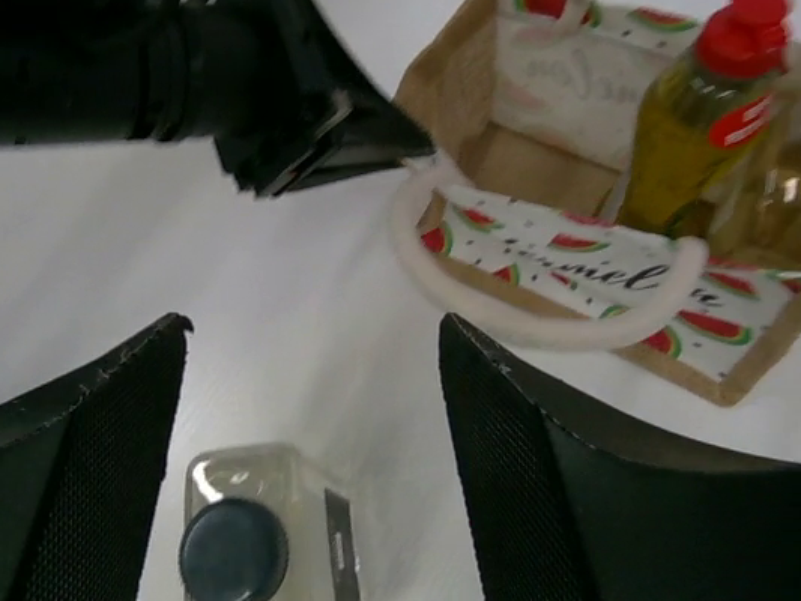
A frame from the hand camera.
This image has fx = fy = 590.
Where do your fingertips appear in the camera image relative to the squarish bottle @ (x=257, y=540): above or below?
Above.
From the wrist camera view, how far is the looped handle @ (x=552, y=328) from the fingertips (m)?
About 0.08 m.
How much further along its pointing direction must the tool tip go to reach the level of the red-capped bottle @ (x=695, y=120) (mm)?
About 124 mm.
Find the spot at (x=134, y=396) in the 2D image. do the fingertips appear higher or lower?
Higher.
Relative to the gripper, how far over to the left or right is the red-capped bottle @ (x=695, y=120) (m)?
Right: 0.17 m.
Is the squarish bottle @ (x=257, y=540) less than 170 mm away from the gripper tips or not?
Yes.
